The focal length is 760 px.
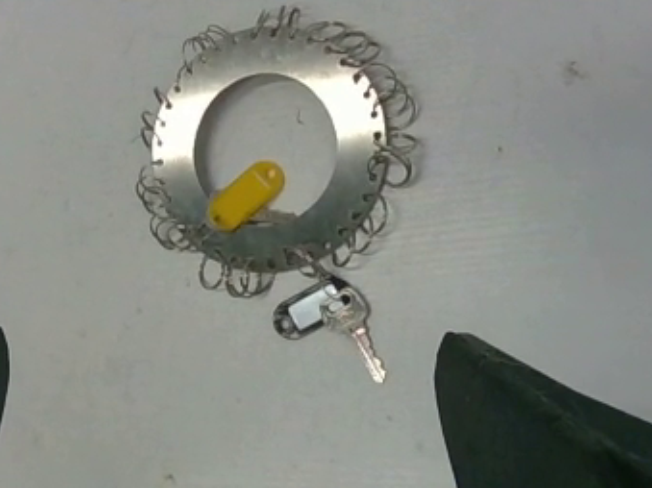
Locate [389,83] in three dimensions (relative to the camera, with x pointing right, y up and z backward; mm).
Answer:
(34, 87, -420)

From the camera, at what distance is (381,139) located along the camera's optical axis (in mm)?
416

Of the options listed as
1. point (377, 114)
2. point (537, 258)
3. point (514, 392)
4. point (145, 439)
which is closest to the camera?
point (514, 392)

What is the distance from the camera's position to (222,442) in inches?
17.02

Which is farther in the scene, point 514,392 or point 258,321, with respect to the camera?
point 258,321

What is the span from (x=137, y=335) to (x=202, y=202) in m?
0.09

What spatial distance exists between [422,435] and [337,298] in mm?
83

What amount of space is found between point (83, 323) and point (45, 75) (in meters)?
0.17

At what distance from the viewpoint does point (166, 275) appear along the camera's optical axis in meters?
0.45

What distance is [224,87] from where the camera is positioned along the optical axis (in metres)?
0.45

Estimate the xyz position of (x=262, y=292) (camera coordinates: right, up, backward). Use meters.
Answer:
(-0.037, -0.028, -0.433)

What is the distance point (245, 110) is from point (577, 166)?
185 millimetres

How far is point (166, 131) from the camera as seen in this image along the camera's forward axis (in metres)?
0.45

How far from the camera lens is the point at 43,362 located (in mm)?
477

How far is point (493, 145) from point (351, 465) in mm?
184

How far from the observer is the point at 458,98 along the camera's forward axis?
0.41 metres

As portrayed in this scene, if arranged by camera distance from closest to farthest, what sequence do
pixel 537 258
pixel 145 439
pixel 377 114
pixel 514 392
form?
pixel 514 392 < pixel 537 258 < pixel 377 114 < pixel 145 439

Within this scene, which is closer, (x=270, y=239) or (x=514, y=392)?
(x=514, y=392)

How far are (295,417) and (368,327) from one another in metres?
0.07

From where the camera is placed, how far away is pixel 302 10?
44.0 centimetres

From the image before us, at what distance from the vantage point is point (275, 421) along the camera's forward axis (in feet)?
1.39

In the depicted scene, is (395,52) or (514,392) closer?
(514,392)

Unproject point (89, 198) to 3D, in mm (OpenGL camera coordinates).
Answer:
(-153, 29, -476)
